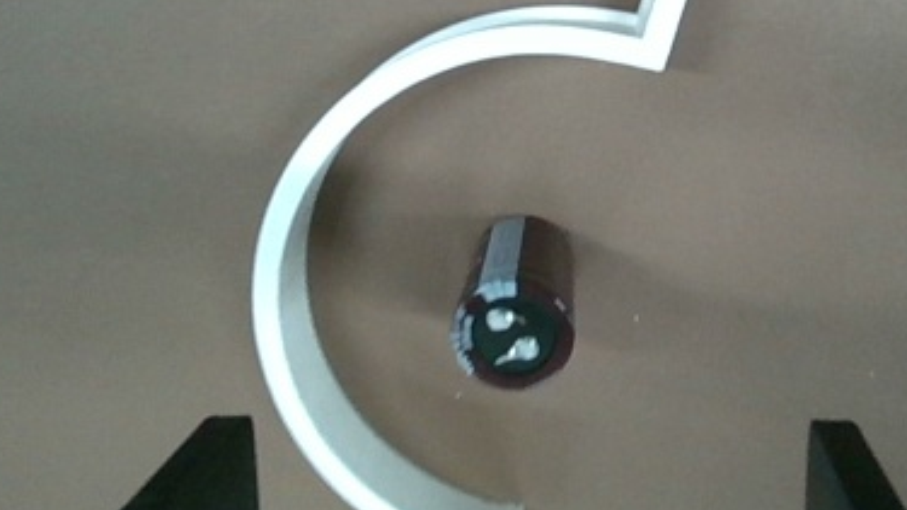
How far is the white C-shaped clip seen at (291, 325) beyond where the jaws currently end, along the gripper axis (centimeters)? 8.9 cm forward.
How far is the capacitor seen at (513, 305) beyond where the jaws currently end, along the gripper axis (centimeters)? 5.7 cm forward.
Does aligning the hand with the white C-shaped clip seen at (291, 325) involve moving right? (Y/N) N
